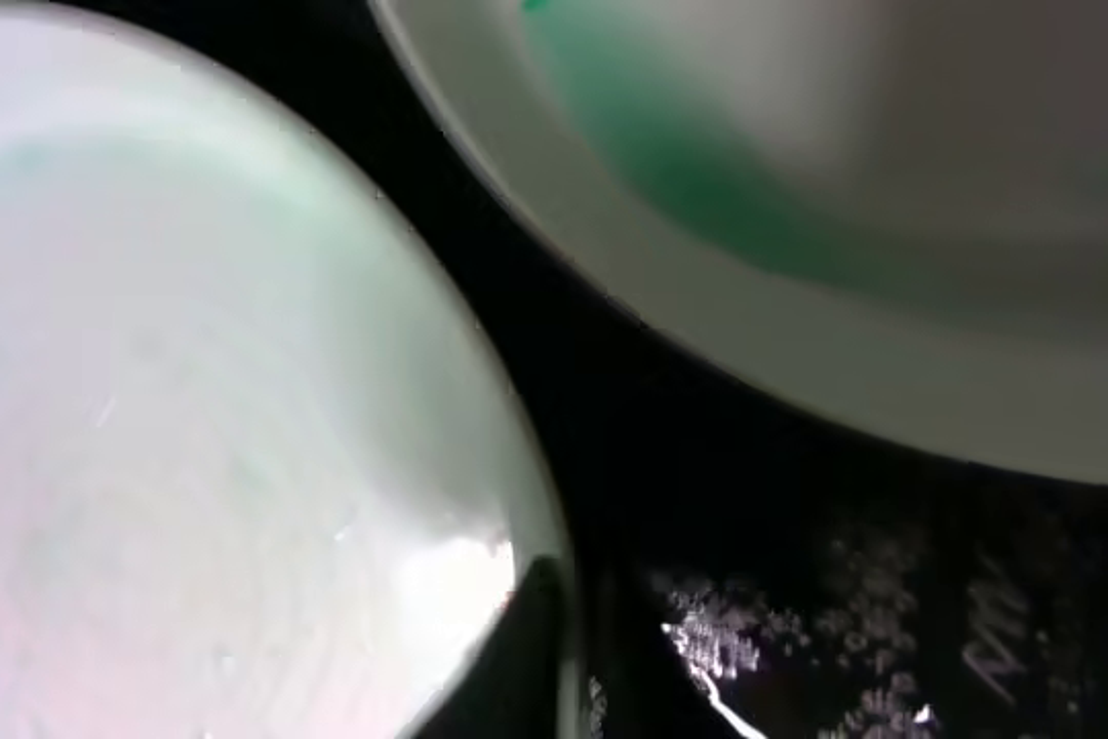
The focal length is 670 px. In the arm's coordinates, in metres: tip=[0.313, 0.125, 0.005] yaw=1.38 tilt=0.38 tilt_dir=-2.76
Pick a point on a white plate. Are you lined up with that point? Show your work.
White plate: pixel (234, 491)
Going straight down, the gripper lands at: (581, 580)
Gap right in the image: about -0.063 m
Gap up in the image: about 0.009 m
Image right, in the arm's axes = (cos(yaw), sin(yaw)) = (cos(1.38), sin(1.38)) = (0.190, 0.982)
Image up, in the arm's axes = (-sin(yaw), cos(yaw)) = (-0.982, 0.190)
Move = gap right * image right + gap up * image up = -0.063 * (0.190, 0.982) + 0.009 * (-0.982, 0.190) = (-0.021, -0.060) m
Goal = tip + move = (0.313, 0.125) + (-0.021, -0.060) = (0.292, 0.065) m
Distance to move = sqrt((-0.021)^2 + (-0.060)^2) = 0.064 m
Lined up (within 0.02 m)? 0.064 >= 0.02, so no
